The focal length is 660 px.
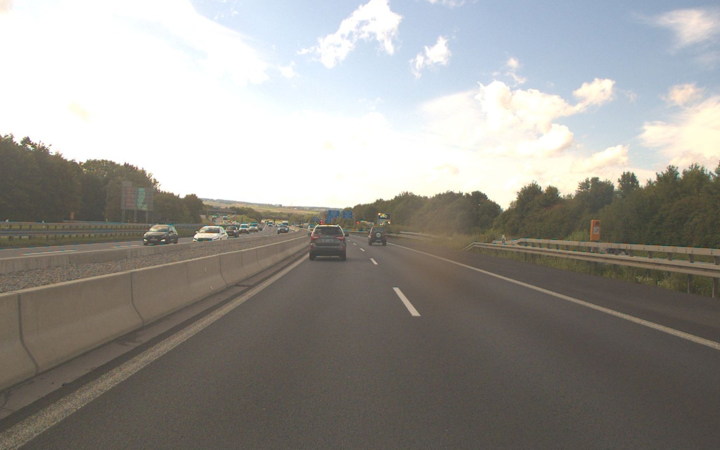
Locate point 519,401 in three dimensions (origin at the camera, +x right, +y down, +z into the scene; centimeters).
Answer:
(144, 152, 596)

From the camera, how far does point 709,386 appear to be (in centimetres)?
666

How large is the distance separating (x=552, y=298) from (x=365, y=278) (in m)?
7.36

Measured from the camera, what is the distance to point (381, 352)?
8310 mm

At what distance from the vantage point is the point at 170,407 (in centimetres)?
578

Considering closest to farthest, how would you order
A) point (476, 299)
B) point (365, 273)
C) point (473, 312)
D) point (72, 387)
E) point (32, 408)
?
point (32, 408) < point (72, 387) < point (473, 312) < point (476, 299) < point (365, 273)

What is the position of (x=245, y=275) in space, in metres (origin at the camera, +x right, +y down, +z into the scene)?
(-3.53, 1.47, 20.27)

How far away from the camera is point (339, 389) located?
644 centimetres

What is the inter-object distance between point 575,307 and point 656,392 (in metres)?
7.04

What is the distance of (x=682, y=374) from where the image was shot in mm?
7168

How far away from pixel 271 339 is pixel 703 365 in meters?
5.48

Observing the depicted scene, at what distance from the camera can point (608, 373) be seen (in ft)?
23.8

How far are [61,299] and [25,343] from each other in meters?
0.98

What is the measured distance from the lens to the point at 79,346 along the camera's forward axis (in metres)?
7.98

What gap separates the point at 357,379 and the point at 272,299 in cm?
790

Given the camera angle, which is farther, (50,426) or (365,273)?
(365,273)

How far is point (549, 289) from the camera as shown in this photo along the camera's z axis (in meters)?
17.6

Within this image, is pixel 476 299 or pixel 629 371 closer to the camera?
pixel 629 371

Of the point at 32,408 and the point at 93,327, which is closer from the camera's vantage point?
the point at 32,408

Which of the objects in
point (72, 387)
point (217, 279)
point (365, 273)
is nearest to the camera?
point (72, 387)

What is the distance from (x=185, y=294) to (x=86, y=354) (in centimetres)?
521

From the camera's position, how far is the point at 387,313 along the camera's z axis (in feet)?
40.2

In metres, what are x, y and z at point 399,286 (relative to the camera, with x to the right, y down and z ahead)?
(1.07, 1.61, 17.92)
